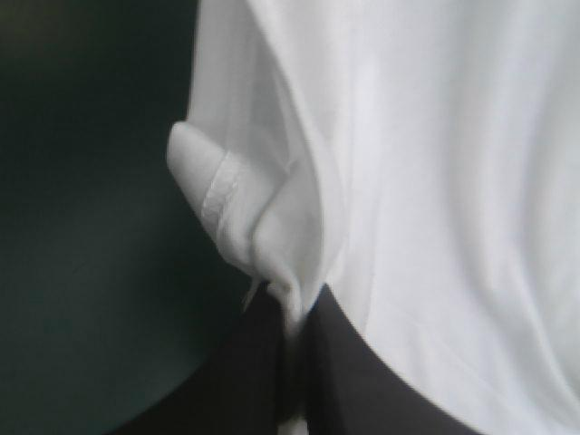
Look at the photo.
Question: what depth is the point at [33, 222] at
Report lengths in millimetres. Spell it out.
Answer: three hundred ten millimetres

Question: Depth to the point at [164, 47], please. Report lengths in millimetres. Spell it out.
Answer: three hundred thirty-eight millimetres

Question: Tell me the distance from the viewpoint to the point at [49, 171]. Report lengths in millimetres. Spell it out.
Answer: three hundred fourteen millimetres

